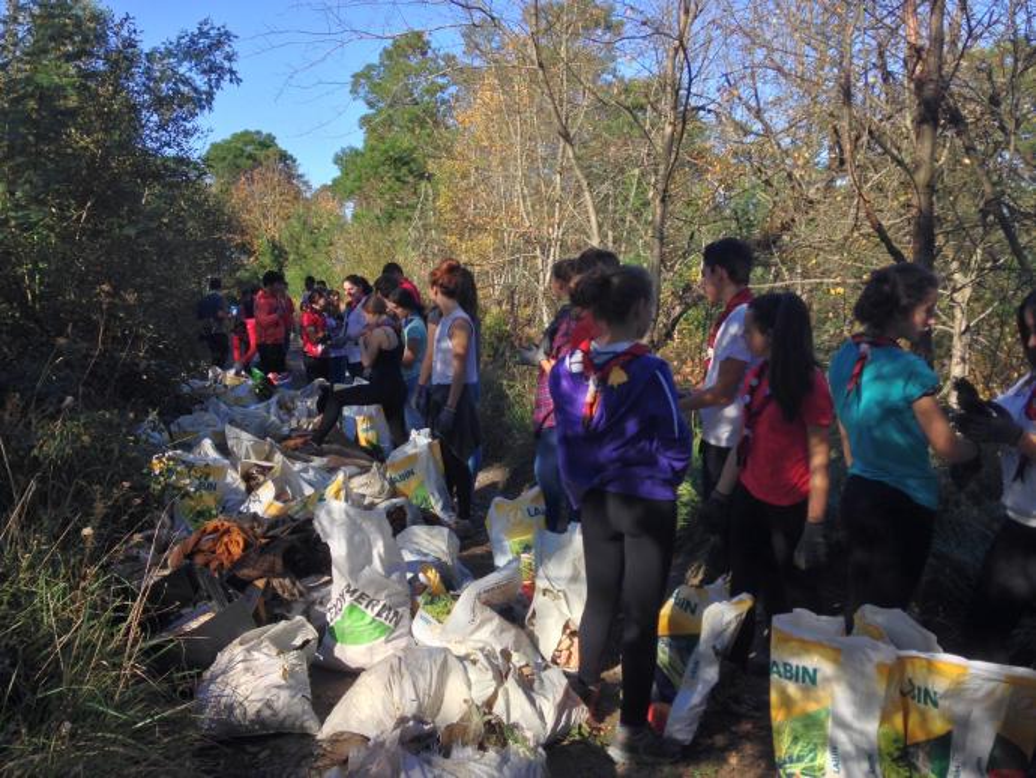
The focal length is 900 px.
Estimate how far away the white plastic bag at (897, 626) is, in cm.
278.3
